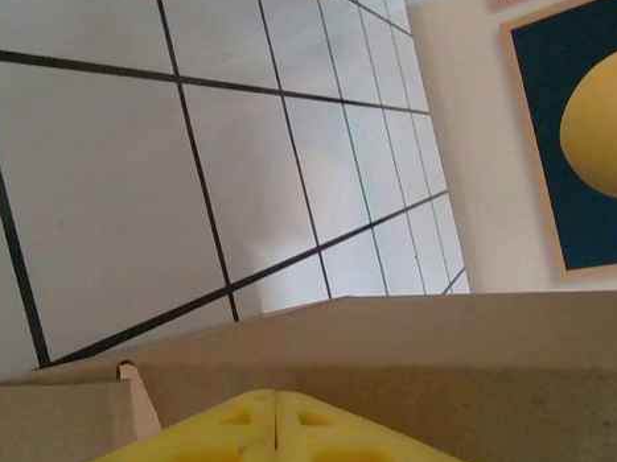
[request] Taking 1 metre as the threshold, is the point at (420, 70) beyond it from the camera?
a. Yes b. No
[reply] b. No
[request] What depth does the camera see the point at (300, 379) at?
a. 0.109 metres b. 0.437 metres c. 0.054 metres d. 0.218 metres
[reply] a. 0.109 metres
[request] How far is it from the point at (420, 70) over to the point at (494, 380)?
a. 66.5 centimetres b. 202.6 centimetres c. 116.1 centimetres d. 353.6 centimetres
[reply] a. 66.5 centimetres
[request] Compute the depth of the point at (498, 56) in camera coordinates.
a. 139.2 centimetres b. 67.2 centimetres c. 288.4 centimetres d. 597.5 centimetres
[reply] b. 67.2 centimetres
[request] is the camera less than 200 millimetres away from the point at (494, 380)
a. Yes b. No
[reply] a. Yes
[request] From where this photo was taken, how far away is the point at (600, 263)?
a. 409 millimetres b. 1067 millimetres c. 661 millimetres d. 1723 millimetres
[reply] c. 661 millimetres
